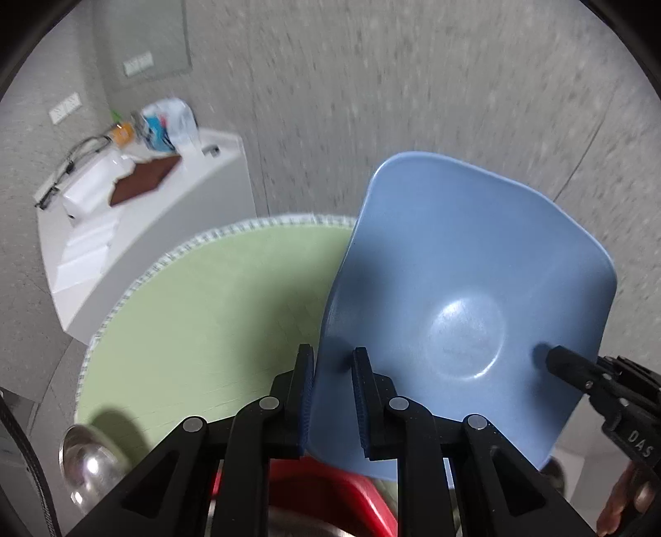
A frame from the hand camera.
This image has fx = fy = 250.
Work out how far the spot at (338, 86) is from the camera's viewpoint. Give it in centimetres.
Its depth is about 24.7 centimetres.
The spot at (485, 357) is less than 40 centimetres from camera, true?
Yes
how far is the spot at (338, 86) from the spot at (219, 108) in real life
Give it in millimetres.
That's roughly 261 millimetres.
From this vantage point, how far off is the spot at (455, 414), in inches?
Around 5.4 inches.
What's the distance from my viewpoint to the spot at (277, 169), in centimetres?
Estimated at 42.4 centimetres.
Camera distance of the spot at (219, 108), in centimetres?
Roughly 35.9 centimetres.
